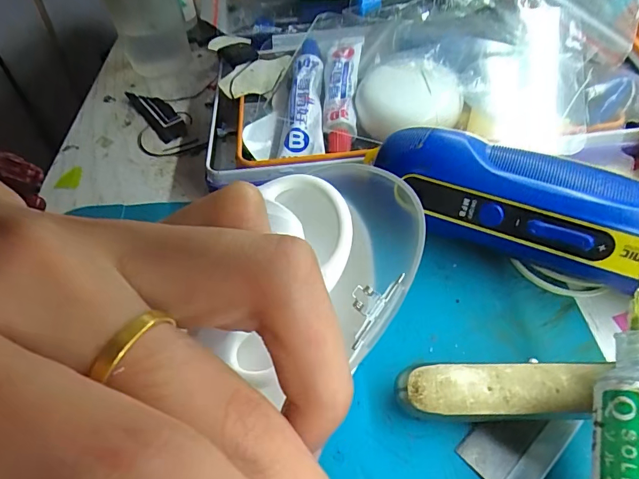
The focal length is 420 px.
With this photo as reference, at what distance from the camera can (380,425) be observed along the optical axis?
0.394 feet

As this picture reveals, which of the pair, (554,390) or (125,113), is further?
(125,113)

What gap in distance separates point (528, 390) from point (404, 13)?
0.196m

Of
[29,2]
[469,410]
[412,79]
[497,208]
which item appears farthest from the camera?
[29,2]

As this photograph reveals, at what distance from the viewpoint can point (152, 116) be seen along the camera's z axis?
0.230 metres

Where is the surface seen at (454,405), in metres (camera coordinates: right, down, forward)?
(0.035, 0.043, 0.110)

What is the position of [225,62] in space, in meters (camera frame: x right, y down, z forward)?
(-0.050, -0.094, 0.225)

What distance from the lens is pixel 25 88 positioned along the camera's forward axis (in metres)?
0.607

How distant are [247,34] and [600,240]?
7.81 inches

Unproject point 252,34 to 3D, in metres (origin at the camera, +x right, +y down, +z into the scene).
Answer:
(-0.037, -0.112, 0.232)

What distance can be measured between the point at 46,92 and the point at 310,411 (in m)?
0.698

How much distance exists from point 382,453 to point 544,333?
0.064 metres

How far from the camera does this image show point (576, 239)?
12.3 cm

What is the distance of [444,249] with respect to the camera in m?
0.152

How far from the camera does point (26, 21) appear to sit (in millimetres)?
543

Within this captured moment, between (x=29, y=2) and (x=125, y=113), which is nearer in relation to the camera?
(x=125, y=113)

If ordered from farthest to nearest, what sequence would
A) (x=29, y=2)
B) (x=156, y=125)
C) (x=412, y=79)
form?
(x=29, y=2), (x=156, y=125), (x=412, y=79)

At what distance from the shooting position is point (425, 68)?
195 millimetres

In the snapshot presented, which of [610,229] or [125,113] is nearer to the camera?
[610,229]

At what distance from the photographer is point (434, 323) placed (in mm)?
143

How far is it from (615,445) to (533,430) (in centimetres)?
3.1

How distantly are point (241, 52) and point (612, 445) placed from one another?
0.223 m

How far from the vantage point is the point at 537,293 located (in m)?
0.144
